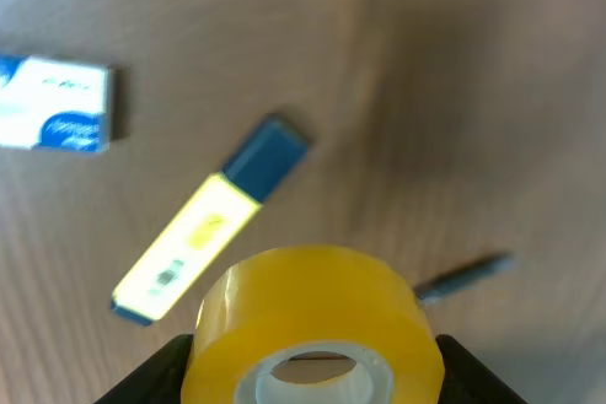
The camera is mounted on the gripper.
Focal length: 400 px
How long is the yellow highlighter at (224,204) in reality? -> Roughly 11 centimetres at its longest.
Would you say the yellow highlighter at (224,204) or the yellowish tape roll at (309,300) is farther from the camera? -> The yellow highlighter is further.
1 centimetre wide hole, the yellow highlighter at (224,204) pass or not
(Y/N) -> N.
